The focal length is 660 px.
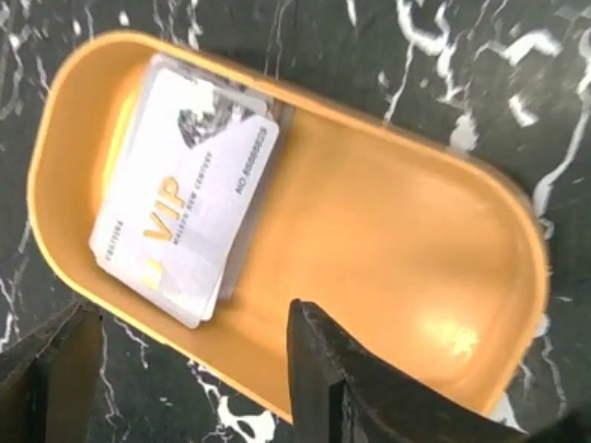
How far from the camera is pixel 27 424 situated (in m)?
0.09

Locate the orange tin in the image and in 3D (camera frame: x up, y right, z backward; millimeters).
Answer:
[367,261], at (-15, 26, -245)

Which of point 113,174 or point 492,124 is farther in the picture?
point 113,174

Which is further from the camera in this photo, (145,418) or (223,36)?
(145,418)

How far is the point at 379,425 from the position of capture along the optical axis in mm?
77

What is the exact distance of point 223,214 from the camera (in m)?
0.24

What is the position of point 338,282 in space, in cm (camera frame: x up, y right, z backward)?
(-2.3, 1.5, -25.0)

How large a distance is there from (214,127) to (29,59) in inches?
5.04

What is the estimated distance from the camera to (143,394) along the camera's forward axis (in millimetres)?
299

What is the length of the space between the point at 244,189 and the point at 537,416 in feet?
0.42

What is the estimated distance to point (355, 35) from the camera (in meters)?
0.24

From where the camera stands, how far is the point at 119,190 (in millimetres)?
255

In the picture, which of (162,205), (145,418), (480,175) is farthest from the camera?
(145,418)

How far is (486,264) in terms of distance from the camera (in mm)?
228

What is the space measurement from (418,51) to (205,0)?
8.9 centimetres

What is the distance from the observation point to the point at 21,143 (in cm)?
31.1

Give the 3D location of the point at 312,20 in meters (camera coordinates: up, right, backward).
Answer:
(0.075, 0.006, -0.247)

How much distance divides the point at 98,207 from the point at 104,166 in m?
0.02
